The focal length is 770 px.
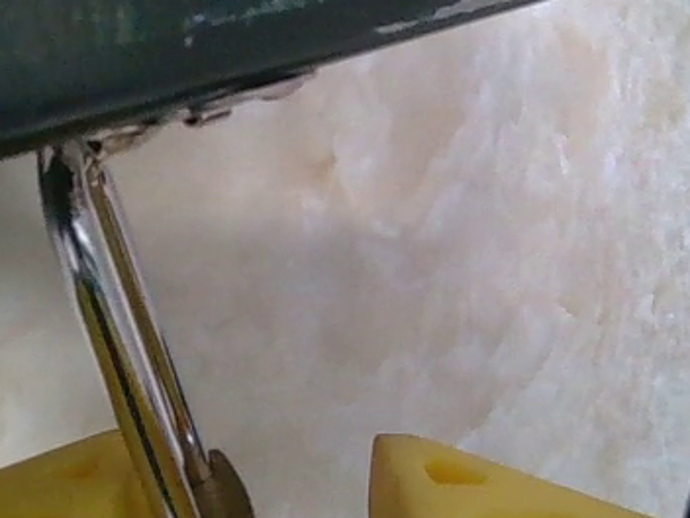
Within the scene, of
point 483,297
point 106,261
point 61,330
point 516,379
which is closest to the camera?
point 106,261

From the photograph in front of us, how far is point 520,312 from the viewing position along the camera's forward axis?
288 millimetres

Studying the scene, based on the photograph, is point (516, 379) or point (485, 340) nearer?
point (485, 340)

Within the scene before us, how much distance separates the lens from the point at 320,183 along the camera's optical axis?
19.5 cm

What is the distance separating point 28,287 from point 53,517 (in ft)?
0.237

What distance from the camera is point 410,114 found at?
22.5 cm

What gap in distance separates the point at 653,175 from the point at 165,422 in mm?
363

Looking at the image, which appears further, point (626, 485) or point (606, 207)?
point (626, 485)

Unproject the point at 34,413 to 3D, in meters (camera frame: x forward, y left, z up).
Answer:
(0.138, 0.056, -0.028)

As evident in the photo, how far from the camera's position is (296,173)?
0.616 feet

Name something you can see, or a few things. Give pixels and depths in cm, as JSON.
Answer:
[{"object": "shackle", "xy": [124, 340], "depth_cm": 7.5}]

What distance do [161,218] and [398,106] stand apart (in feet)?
0.294

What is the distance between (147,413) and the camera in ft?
0.251

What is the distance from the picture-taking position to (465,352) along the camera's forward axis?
260mm

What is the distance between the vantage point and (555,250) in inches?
12.18

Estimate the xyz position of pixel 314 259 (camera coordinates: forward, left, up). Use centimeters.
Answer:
(19.6, 0.8, 0.0)

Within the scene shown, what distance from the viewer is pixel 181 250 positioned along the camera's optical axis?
0.162 meters
